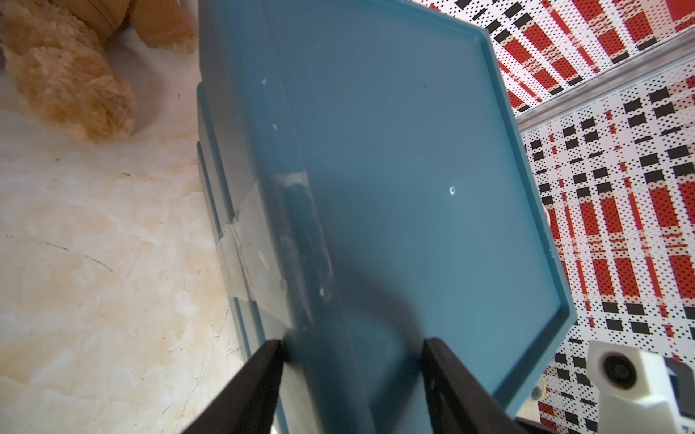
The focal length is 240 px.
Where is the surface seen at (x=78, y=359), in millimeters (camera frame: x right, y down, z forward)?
(-215, 109, 193)

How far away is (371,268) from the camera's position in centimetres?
9.1

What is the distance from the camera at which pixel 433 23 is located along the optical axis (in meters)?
0.152

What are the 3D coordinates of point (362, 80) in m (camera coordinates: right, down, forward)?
(0.007, -0.056, 0.108)

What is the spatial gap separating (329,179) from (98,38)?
0.285m

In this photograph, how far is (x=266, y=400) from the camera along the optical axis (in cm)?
7.6

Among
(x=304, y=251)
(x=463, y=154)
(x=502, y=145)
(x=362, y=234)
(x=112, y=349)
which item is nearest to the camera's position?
(x=304, y=251)

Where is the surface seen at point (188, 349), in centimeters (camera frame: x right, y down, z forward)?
(-15.1, 12.0, 23.0)

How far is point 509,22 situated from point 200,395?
26.72 inches

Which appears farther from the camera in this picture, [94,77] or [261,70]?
[94,77]

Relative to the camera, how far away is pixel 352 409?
0.067 m

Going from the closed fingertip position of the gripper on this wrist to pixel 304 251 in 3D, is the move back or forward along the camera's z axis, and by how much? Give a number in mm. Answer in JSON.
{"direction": "back", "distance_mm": 27}

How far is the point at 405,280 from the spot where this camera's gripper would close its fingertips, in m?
0.034

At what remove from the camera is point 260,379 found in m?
0.073

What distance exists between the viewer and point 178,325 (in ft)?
0.750

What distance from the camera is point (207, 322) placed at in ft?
0.789

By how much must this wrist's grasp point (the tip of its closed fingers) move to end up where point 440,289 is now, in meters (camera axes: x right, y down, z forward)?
(0.042, -0.019, 0.013)

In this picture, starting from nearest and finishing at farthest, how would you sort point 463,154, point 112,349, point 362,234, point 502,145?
point 362,234, point 463,154, point 502,145, point 112,349

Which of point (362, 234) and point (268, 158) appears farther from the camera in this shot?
point (362, 234)

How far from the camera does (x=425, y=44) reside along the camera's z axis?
0.466ft

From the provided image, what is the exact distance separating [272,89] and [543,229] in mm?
196

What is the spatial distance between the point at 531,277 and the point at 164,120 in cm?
34.8

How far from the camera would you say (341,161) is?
0.094m

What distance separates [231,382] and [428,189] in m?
0.105

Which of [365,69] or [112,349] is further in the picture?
[112,349]

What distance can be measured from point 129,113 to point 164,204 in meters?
0.079

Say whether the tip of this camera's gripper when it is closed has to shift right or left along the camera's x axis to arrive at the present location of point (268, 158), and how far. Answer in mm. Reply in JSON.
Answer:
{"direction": "left", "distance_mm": 23}
